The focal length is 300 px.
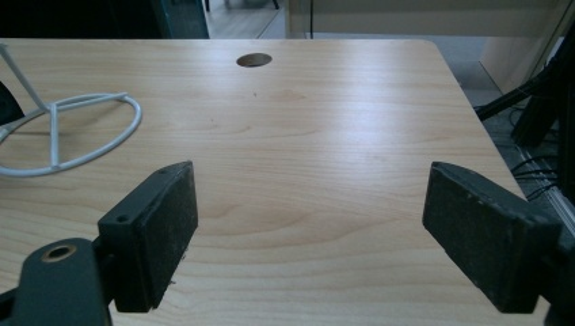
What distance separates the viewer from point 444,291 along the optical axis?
159 mm

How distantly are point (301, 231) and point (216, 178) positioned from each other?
0.274 feet

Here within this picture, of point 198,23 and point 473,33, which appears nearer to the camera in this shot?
point 473,33

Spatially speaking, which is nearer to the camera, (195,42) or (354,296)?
(354,296)

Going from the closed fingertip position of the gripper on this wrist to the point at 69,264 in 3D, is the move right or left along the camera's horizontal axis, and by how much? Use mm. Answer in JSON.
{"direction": "left", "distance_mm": 52}

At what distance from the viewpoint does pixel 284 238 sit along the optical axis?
188 millimetres

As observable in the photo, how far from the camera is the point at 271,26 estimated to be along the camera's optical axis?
100.86 inches

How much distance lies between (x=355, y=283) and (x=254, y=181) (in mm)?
105

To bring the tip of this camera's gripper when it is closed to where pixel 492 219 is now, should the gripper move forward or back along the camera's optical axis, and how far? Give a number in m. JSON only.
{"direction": "back", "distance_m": 0.042}

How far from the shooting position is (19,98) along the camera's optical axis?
0.355 m

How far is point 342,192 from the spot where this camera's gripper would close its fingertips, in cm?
10.9

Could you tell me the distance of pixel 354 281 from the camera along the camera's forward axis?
16.5 centimetres

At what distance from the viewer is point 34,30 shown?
1.181 metres

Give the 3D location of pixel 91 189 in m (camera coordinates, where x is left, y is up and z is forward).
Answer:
(0.153, -0.020, 0.230)

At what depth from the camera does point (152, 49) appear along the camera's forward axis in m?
0.457

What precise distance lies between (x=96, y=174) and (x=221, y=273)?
5.90 inches

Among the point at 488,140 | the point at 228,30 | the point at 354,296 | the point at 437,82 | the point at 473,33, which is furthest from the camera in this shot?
the point at 228,30

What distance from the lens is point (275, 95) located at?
1.074 ft

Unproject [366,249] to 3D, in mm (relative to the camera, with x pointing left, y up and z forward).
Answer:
(-49, -52, 180)

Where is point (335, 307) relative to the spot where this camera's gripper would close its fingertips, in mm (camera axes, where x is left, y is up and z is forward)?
(-17, -68, 43)

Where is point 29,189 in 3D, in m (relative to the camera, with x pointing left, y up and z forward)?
(0.206, -0.021, 0.234)

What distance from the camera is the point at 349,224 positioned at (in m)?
0.194

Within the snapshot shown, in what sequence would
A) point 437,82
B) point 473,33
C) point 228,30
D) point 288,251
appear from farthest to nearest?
point 228,30
point 473,33
point 437,82
point 288,251

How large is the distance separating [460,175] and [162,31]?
5.330ft

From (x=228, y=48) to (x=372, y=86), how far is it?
9.19 inches

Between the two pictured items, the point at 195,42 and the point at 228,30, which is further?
the point at 228,30

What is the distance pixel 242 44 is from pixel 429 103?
0.293m
